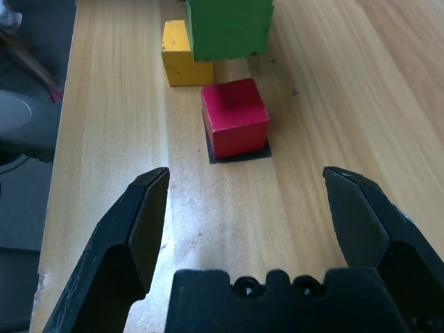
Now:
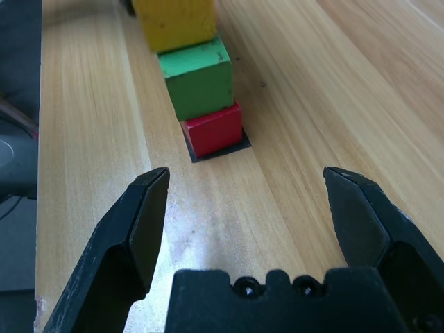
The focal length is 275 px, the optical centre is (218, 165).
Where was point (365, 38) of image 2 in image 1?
[410, 60]
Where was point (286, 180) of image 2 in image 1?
[301, 198]
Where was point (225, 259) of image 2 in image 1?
[227, 268]
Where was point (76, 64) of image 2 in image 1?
[108, 39]
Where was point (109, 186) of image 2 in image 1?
[124, 173]
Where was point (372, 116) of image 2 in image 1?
[401, 146]
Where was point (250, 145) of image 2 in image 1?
[270, 155]
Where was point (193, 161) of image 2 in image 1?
[210, 162]
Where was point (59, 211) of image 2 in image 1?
[72, 189]
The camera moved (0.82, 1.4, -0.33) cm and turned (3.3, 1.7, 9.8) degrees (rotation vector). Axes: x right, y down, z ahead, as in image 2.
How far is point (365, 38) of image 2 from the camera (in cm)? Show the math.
Match in image 1: (410, 60)
Lens distortion: small
Corrected for the turn = (410, 60) rotated by (-3.3, -1.7, -9.8) degrees = (376, 51)
Disparity in y = 51 - 38 = 13 px
Pixels from centre = 51 - 165 = -114 px
Depth = (focal length * move down - pixels from centre * move ahead) / disparity = (275 * 1.4 - (-114) * (-0.33)) / 13 = (385 - 37.62) / 13 = 347.38 / 13 = 26.7 cm
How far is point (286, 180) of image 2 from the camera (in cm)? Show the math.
Match in image 1: (301, 198)
Lens distortion: small
Corrected for the turn = (301, 198) rotated by (-3.3, -1.7, -9.8) degrees = (298, 200)
Disparity in y = 200 - 180 = 20 px
Pixels from centre = 200 - 165 = 35 px
Depth = (focal length * move down - pixels from centre * move ahead) / disparity = (275 * 1.4 - 35 * (-0.33)) / 20 = (385 - (-11.55)) / 20 = 396.55 / 20 = 19.8 cm
